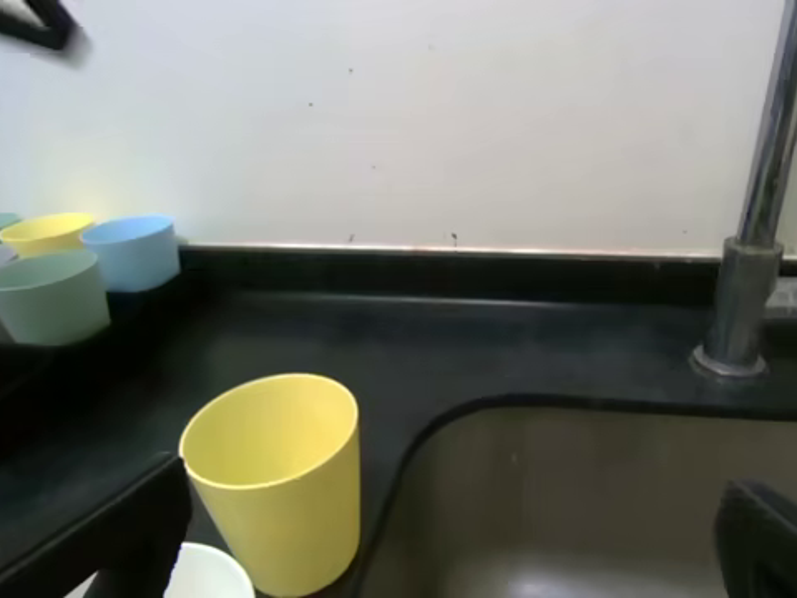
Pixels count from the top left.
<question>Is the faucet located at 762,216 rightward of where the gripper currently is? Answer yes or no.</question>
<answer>yes</answer>
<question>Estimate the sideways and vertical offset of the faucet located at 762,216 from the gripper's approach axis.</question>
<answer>20.3 centimeters right, 4.6 centimeters down</answer>
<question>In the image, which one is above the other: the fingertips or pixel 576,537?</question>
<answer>the fingertips</answer>
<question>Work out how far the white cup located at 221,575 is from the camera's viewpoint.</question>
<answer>approx. 25.0 centimeters</answer>
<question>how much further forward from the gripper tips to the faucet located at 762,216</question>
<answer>approx. 27.8 centimeters</answer>
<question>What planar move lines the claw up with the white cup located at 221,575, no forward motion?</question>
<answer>10.9 centimeters left, 15.5 centimeters down</answer>
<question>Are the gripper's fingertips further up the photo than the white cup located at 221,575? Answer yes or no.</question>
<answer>yes</answer>
